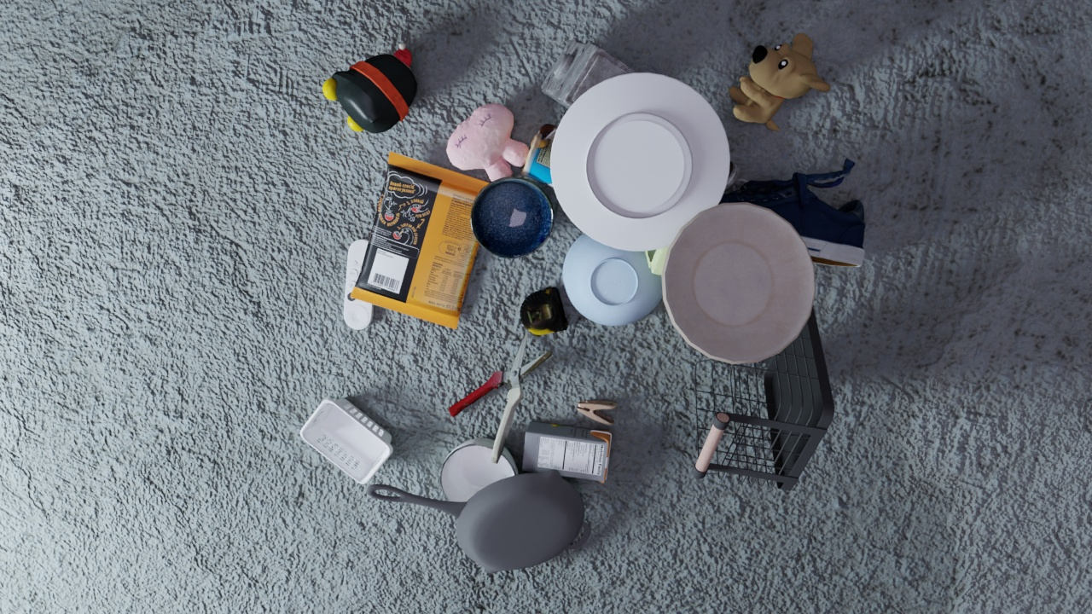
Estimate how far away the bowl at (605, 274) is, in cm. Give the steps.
Opposite edges: (562, 280), (661, 280)
Actual span ≈ 13.8 cm
Apparent span = 661 - 562 = 99 px
Focal length ≈ 780 px
Distance from the camera = focal length * actual span / apparent span = 780 * 13.8 / 99 = 108.7 cm
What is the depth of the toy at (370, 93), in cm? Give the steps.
Opposite edges: (325, 98), (412, 56)
Actual span ≈ 13.1 cm
Apparent span = sqrt((412 - 325)^2 + (98 - 56)^2) = 97 px
Distance from the camera = focal length * actual span / apparent span = 780 * 13.1 / 97 = 105.3 cm
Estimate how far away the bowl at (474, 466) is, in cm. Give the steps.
Opposite edges: (441, 488), (509, 451)
Actual span ≈ 11.5 cm
Apparent span = sqrt((509 - 441)^2 + (488 - 451)^2) = 77 px
Distance from the camera = focal length * actual span / apparent span = 780 * 11.5 / 77 = 116.5 cm
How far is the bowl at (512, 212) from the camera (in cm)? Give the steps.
Opposite edges: (470, 217), (554, 217)
Actual span ≈ 11.6 cm
Apparent span = 554 - 470 = 84 px
Distance from the camera = focal length * actual span / apparent span = 780 * 11.6 / 84 = 107.7 cm
